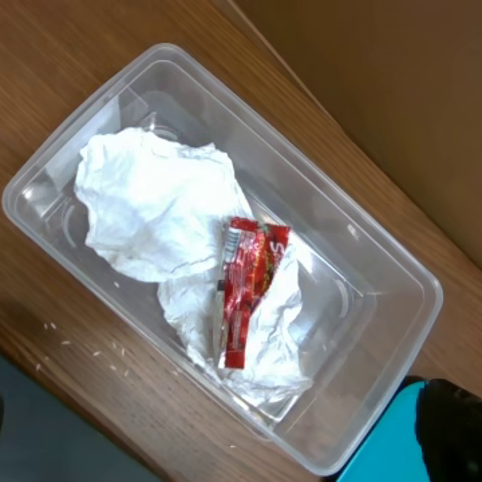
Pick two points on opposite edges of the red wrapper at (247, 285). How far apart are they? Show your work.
True size ≈ 13.2 cm
Opposite edges: (233, 367), (259, 223)
Apparent size = √((259 - 233)² + (367 - 223)²) = 146 px
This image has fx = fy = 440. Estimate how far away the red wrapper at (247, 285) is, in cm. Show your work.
Distance from the camera = focal length × true size / apparent size = 440 × 13.2 / 146 = 39.8 cm
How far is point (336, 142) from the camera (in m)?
0.487
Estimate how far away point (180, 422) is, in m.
0.400
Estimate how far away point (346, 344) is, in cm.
44.1
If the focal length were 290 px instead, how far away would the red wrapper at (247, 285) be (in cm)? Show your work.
Distance from the camera = focal length × true size / apparent size = 290 × 13.2 / 146 = 26.2 cm
